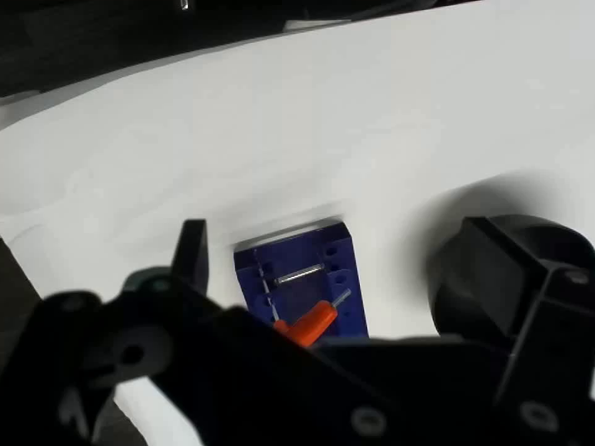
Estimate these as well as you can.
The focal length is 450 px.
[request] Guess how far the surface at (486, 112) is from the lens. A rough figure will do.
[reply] 46 centimetres or so.
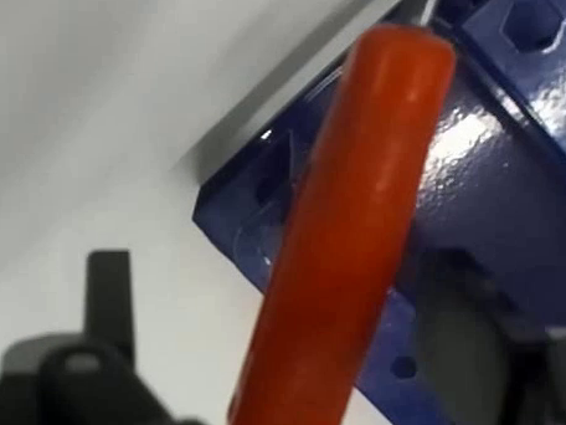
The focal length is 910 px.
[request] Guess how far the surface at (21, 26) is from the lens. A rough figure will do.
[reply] 31 centimetres or so.
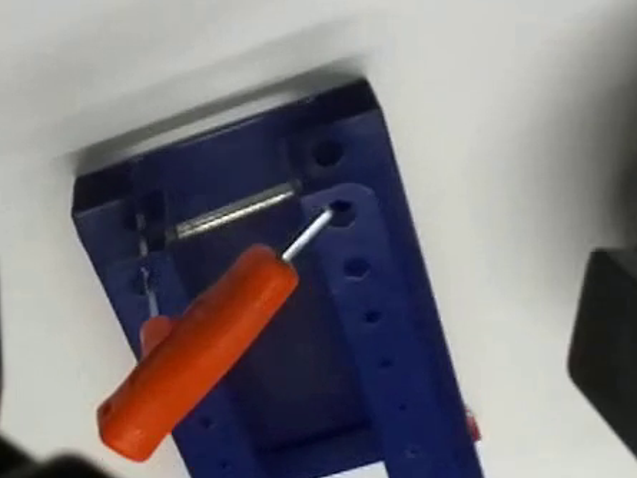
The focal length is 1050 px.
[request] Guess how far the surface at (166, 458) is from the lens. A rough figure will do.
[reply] 52 centimetres or so.
